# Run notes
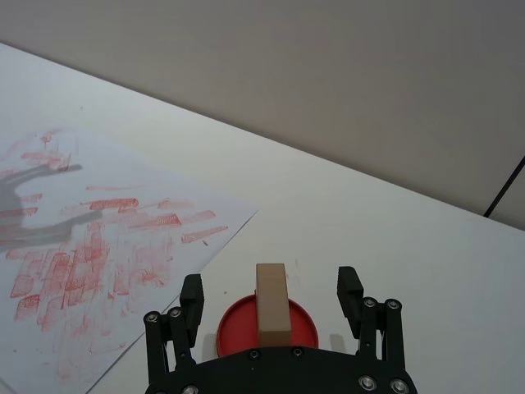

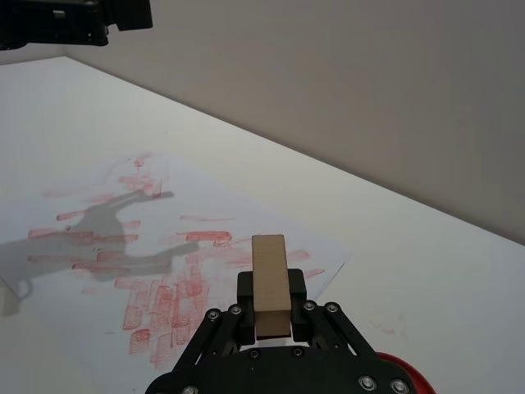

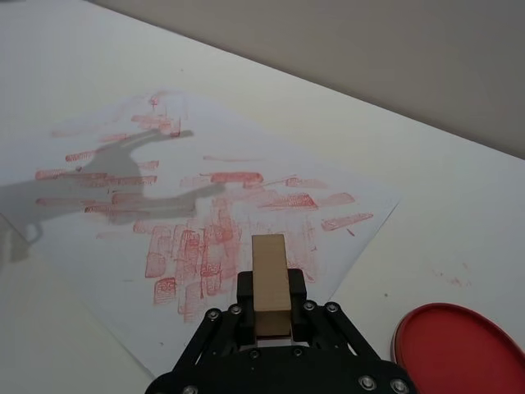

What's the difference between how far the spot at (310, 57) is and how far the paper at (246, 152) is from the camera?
Around 109 millimeters
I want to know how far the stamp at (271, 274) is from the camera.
Around 156 millimeters
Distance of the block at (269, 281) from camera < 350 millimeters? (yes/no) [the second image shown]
Yes
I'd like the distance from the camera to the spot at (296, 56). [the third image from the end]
Around 363 millimeters
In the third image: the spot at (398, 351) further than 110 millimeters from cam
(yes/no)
Yes
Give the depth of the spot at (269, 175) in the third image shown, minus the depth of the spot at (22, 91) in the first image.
-187 millimeters
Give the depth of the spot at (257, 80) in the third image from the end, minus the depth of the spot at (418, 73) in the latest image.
66 millimeters
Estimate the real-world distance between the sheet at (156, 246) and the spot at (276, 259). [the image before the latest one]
Around 153 millimeters
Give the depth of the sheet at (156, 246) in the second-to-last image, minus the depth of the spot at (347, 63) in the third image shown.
-90 millimeters
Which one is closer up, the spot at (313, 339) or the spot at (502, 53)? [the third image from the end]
The spot at (313, 339)
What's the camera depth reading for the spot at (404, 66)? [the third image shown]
Around 335 millimeters
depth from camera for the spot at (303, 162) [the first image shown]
Around 371 millimeters
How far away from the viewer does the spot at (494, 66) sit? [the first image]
Around 292 millimeters
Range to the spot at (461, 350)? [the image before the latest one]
Around 227 millimeters
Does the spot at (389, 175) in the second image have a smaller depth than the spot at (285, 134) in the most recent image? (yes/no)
No
